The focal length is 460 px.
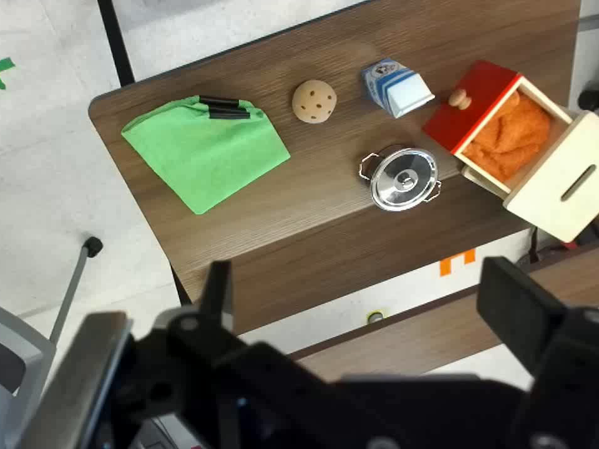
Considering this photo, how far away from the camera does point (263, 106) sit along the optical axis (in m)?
0.562

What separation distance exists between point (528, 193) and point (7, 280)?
1.459 metres

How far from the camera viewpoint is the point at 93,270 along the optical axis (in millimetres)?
1457

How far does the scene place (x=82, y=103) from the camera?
3.837 ft

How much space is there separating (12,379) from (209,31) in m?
0.921

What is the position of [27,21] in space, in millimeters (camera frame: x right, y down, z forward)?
(-629, -470, 1036)

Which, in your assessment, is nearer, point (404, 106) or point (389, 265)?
point (404, 106)

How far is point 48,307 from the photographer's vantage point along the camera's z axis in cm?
149.3

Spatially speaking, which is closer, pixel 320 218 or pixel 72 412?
pixel 72 412

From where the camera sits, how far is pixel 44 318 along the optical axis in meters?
1.512

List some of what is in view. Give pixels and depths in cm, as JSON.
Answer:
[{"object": "lidded metal pot", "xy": [405, 181], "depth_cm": 63.3}, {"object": "green towel", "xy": [206, 156], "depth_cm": 57.4}, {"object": "table", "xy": [306, 243], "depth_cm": 69.2}, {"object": "raised shelf", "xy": [412, 345], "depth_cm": 84.2}, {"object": "milk carton", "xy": [393, 88], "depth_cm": 47.1}, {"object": "wooden box", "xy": [558, 171], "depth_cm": 59.0}]

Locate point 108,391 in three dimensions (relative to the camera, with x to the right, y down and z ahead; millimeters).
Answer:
(-38, 33, 89)

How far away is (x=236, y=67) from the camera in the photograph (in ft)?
1.733

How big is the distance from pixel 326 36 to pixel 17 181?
3.520 ft

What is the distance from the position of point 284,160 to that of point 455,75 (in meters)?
0.247

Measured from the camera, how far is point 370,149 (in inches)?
24.91

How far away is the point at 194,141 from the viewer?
0.560m

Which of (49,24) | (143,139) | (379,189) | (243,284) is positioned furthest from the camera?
(49,24)
